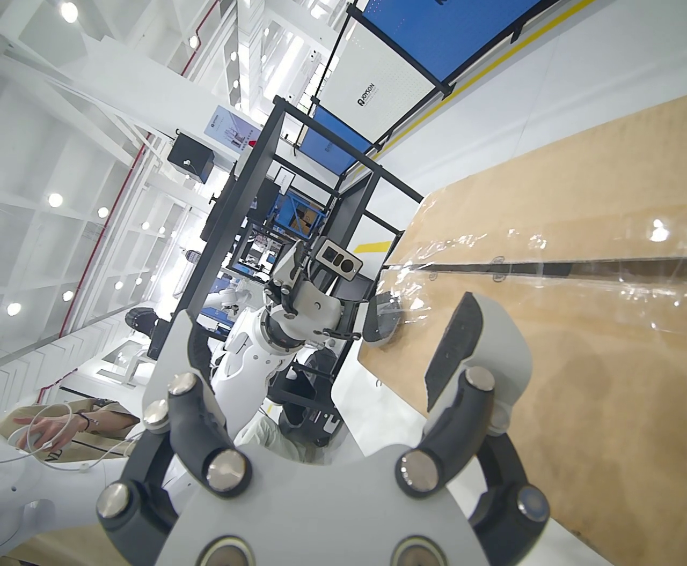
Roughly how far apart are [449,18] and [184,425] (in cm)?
272.9

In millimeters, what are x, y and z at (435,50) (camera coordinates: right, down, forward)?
(780, -1920, 1986)

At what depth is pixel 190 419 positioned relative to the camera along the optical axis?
0.239 ft

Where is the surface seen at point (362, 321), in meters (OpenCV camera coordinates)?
(0.024, 0.044, 0.292)

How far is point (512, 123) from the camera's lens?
4.722 feet

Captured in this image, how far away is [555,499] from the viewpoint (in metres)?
0.118

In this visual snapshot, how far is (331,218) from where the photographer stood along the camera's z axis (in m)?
1.045

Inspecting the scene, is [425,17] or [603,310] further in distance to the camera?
[425,17]

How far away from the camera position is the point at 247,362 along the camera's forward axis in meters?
0.360

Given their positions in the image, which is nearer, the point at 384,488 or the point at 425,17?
the point at 384,488

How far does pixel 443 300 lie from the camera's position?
0.776 ft

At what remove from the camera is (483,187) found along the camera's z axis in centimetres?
25.1

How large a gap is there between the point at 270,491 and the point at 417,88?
10.041 feet

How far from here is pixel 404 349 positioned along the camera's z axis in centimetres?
25.3

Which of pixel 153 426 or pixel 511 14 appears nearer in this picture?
pixel 153 426

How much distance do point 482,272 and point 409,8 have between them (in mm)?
2549

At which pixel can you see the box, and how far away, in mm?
[563,301], 152 mm

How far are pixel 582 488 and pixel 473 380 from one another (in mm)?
110
